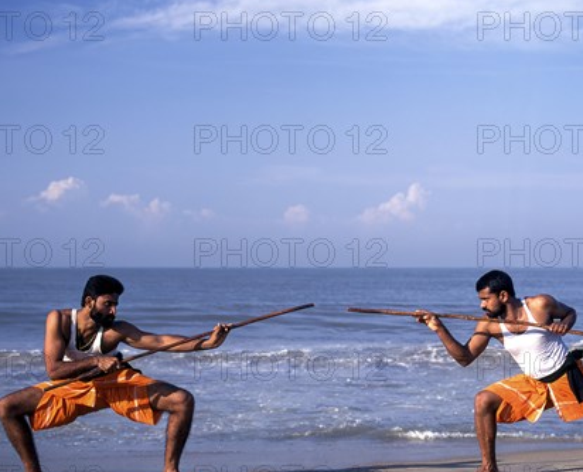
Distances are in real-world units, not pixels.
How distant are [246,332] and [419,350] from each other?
217 inches

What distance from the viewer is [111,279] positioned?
5.42 meters

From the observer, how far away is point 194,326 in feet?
78.9

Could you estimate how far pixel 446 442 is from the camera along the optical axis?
7766mm

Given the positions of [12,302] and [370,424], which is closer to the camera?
[370,424]

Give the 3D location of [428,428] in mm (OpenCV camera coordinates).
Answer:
(1236, 1743, 8332)

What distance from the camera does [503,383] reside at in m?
5.85

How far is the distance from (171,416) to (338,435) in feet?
9.10

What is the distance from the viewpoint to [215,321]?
26.2m

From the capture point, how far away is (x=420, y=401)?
984cm

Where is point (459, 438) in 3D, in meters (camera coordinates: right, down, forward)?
(1.44, 1.74, 7.90)

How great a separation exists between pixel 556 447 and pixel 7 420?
4486mm

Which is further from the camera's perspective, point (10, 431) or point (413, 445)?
point (413, 445)

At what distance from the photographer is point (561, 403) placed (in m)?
5.71

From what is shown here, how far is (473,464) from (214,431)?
2460mm

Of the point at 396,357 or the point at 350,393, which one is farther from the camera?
the point at 396,357

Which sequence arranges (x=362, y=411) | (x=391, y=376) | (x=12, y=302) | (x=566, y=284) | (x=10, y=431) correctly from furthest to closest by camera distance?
(x=566, y=284) → (x=12, y=302) → (x=391, y=376) → (x=362, y=411) → (x=10, y=431)

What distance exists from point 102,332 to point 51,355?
1.05ft

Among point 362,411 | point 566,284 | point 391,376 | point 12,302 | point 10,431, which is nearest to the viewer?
point 10,431

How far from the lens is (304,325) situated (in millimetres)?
21643

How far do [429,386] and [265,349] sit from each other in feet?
17.8

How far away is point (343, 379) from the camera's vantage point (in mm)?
11697

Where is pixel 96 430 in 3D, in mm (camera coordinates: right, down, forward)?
(-1686, 1684, 8118)
